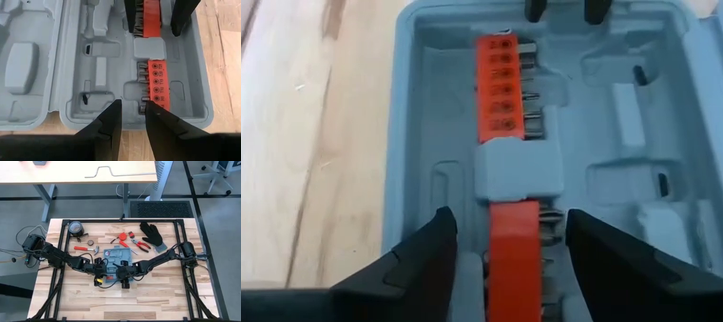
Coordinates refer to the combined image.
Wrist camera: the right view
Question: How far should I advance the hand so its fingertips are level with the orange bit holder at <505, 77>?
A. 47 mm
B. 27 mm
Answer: B.

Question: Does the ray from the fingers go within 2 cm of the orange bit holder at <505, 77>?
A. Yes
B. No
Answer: B.

